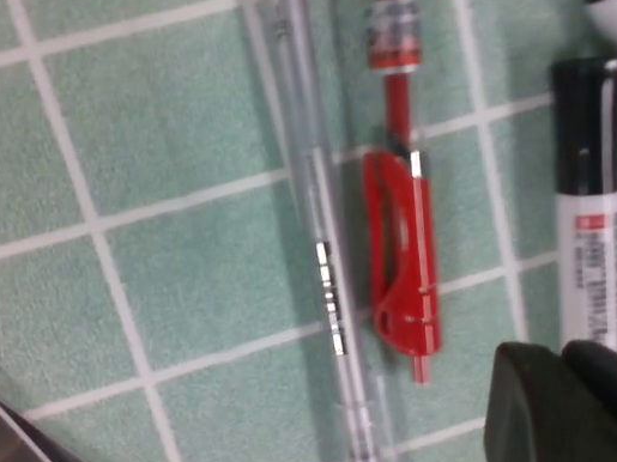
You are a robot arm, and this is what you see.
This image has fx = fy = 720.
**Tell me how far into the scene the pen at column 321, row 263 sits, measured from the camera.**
~171 mm.

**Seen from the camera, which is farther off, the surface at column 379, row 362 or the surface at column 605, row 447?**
The surface at column 379, row 362.

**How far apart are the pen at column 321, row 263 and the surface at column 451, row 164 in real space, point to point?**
~38 mm.

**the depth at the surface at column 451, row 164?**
~173 mm.

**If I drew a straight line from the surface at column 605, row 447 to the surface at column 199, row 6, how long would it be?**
~117 mm.

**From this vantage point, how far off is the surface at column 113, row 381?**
~167 mm.

